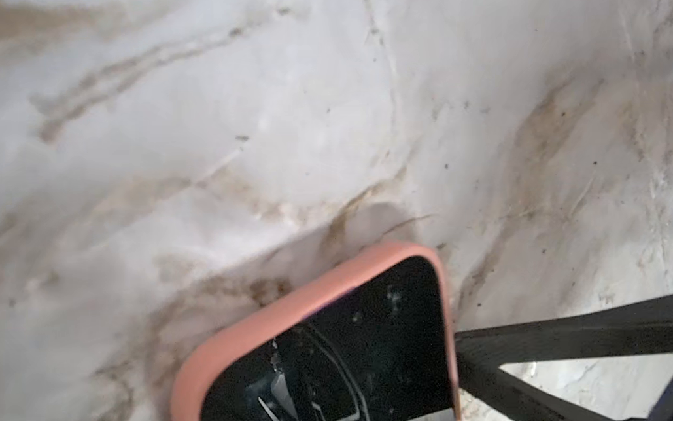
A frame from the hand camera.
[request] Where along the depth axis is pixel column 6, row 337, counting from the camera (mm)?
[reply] 63
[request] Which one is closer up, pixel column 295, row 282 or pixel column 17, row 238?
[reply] pixel column 17, row 238
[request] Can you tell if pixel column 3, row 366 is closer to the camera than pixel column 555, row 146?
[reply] yes
